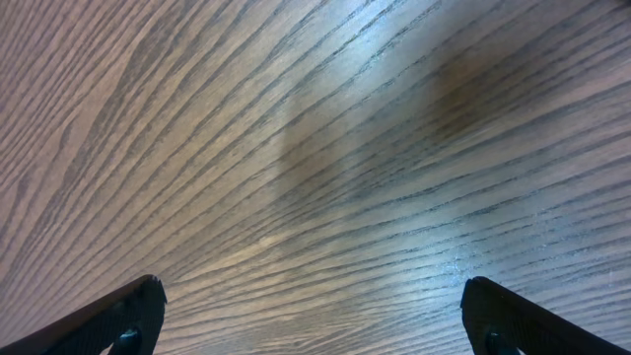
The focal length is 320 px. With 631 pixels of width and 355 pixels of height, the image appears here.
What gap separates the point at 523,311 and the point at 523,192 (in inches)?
3.01

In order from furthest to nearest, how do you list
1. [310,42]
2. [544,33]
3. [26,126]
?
[26,126]
[310,42]
[544,33]

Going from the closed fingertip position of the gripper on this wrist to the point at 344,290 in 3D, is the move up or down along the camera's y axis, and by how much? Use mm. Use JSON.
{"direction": "down", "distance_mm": 29}

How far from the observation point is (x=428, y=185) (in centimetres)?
14.1

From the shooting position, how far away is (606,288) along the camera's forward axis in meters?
0.134

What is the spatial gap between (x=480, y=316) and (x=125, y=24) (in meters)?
0.192

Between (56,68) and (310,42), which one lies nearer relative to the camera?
(310,42)

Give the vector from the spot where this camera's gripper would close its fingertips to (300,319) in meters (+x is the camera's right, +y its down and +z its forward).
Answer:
(-0.008, 0.053, 0.102)

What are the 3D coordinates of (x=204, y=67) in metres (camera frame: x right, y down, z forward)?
(-0.052, -0.052, 0.153)

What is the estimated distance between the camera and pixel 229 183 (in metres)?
0.174

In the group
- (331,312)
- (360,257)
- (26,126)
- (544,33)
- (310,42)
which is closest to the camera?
(544,33)

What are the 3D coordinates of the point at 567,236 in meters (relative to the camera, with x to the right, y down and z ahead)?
(0.106, 0.025, 0.131)

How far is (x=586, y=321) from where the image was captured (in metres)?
0.143

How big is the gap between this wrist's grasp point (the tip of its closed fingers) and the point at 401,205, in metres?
0.071

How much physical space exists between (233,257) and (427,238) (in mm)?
113

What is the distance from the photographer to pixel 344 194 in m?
0.156

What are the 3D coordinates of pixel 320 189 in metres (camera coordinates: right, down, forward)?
(0.004, 0.007, 0.158)

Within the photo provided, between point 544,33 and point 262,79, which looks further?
point 262,79

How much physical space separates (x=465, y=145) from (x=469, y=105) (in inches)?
0.65

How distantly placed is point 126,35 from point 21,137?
0.408 feet

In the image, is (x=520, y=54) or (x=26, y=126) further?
(x=26, y=126)

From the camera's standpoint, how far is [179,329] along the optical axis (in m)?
0.241

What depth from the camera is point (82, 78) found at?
0.178 meters

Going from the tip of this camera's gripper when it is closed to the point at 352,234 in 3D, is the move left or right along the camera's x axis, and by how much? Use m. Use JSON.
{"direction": "right", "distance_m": 0.020}

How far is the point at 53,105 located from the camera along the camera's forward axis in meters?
0.193

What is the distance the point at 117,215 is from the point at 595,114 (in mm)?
256

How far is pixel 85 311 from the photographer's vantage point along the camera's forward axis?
68mm
